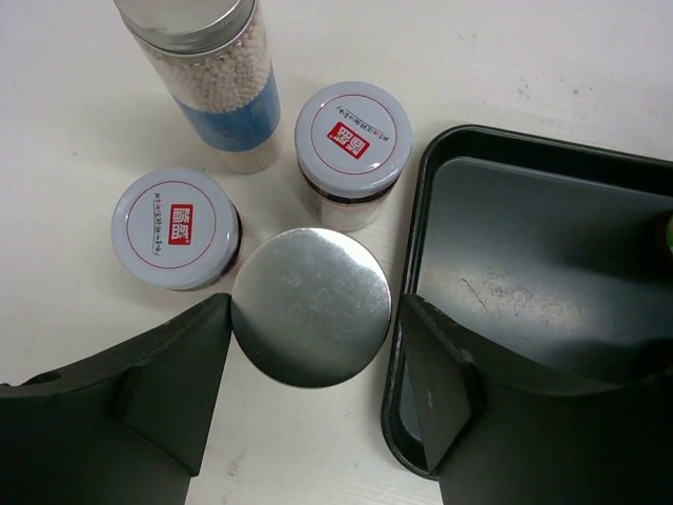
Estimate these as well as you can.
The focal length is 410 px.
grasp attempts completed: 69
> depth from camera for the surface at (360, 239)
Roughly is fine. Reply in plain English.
Looking through the camera, the surface at (360, 239) is about 30 cm away.
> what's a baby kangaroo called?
A joey
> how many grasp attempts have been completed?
69 grasp attempts have been completed.
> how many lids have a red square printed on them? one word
Two
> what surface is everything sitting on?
A white, slightly marked tabletop
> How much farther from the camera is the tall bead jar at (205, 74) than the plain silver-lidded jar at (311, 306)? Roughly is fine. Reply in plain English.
Depth-wise, the tall bead jar at (205, 74) exceeds the plain silver-lidded jar at (311, 306) by 4 cm.
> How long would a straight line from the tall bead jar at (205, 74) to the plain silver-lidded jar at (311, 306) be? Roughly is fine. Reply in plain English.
Measured point to point, the tall bead jar at (205, 74) and the plain silver-lidded jar at (311, 306) are 12 cm apart.
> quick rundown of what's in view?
A dark gripper is around a container with a plain silver top, and other lidded jars stand nearby, including one filled with small pale beads. A black tray is on the right, with something partly green and red just visible at its edge.
